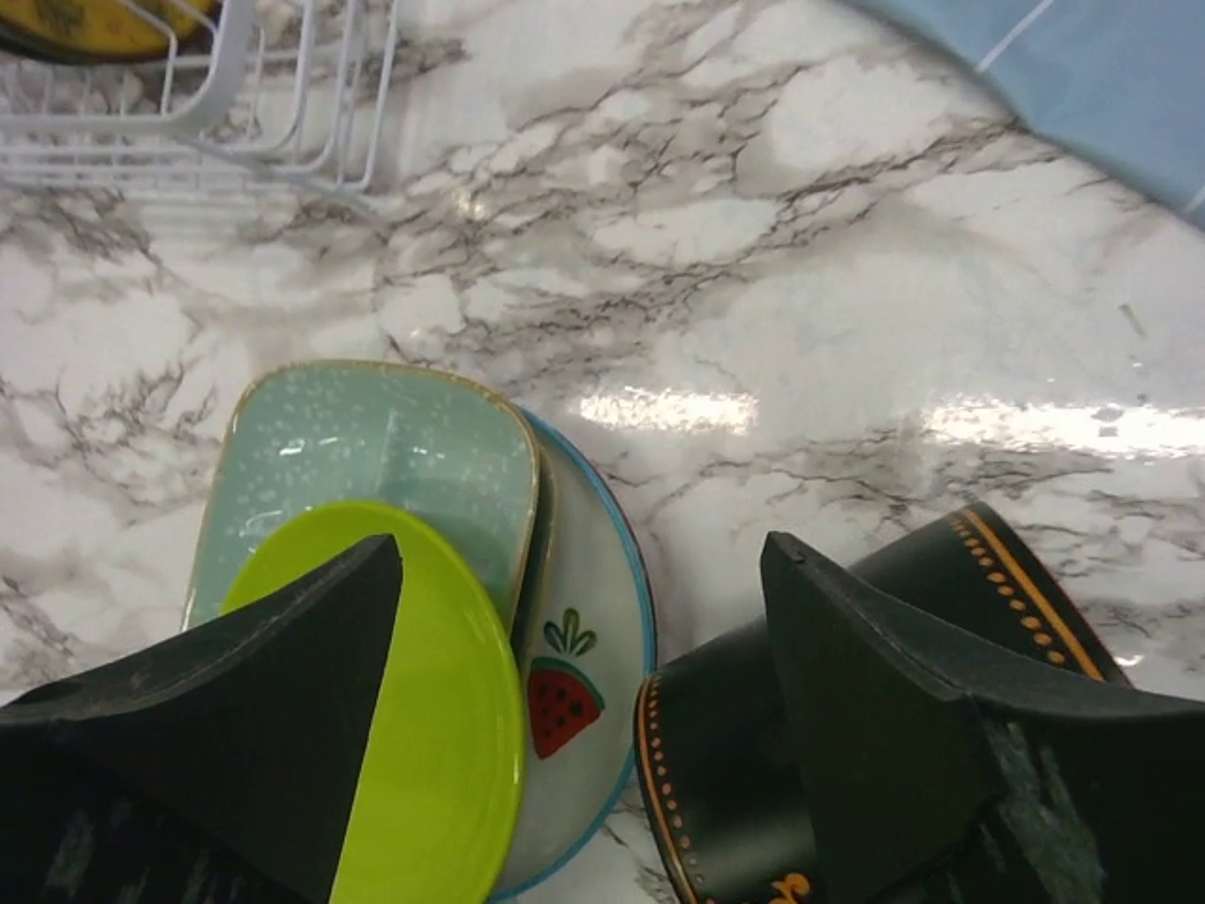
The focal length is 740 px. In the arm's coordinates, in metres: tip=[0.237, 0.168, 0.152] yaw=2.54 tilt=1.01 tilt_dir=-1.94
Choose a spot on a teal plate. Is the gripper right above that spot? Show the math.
Teal plate: at (420, 441)
Spot straight below the gripper: (719, 542)
Offset right in the picture ≈ -0.101 m
Offset up in the picture ≈ 0.039 m
Picture right, in the arm's axes = (cos(yaw), sin(yaw)) = (cos(2.54), sin(2.54)) = (-0.824, 0.566)
Picture up, in the arm's axes = (-sin(yaw), cos(yaw)) = (-0.566, -0.824)
Move = offset right * picture right + offset up * picture up = -0.101 * (-0.824, 0.566) + 0.039 * (-0.566, -0.824) = (0.061, -0.089) m
Target = tip + move = (0.237, 0.168) + (0.061, -0.089) = (0.298, 0.079) m
Distance to move = sqrt(0.061^2 + (-0.089)^2) = 0.108 m
Lined up (within 0.02 m)? 0.108 >= 0.02, so no
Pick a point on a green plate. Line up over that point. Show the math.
Green plate: at (441, 773)
Spot straight below the gripper: (719, 542)
Offset right in the picture ≈ -0.078 m
Offset up in the picture ≈ -0.072 m
Picture right, in the arm's axes = (cos(yaw), sin(yaw)) = (cos(2.54), sin(2.54)) = (-0.824, 0.566)
Picture up, in the arm's axes = (-sin(yaw), cos(yaw)) = (-0.566, -0.824)
Move = offset right * picture right + offset up * picture up = -0.078 * (-0.824, 0.566) + (-0.072) * (-0.566, -0.824) = (0.105, 0.015) m
Target = tip + move = (0.237, 0.168) + (0.105, 0.015) = (0.342, 0.183) m
Distance to move = sqrt(0.105^2 + 0.015^2) = 0.106 m
Lined up before the move (within 0.02 m)? 0.106 >= 0.02, so no
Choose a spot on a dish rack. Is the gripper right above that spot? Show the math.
Dish rack: at (270, 70)
Spot straight below the gripper: (719, 542)
Offset right in the picture ≈ -0.225 m
Offset up in the picture ≈ 0.242 m
Picture right, in the arm's axes = (cos(yaw), sin(yaw)) = (cos(2.54), sin(2.54)) = (-0.824, 0.566)
Picture up, in the arm's axes = (-sin(yaw), cos(yaw)) = (-0.566, -0.824)
Move = offset right * picture right + offset up * picture up = -0.225 * (-0.824, 0.566) + 0.242 * (-0.566, -0.824) = (0.048, -0.327) m
Target = tip + move = (0.237, 0.168) + (0.048, -0.327) = (0.285, -0.159) m
Distance to move = sqrt(0.048^2 + (-0.327)^2) = 0.331 m
Lined up (within 0.02 m)? 0.331 >= 0.02, so no
